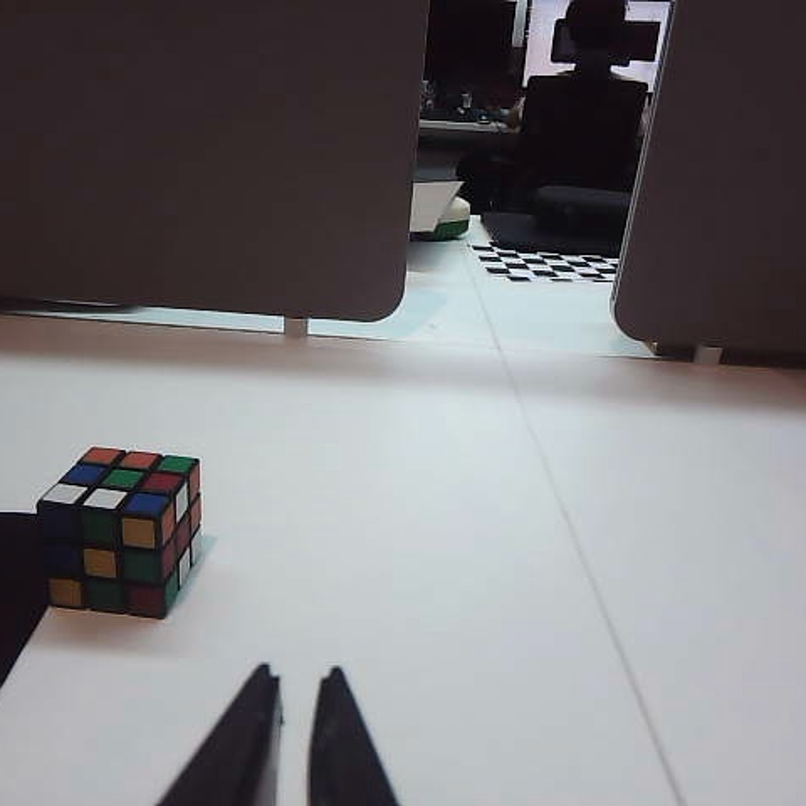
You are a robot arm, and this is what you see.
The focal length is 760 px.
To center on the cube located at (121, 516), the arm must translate left.
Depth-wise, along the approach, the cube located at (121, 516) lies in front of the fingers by 201 mm.
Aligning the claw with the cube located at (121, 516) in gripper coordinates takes 109 mm left and 142 mm down.
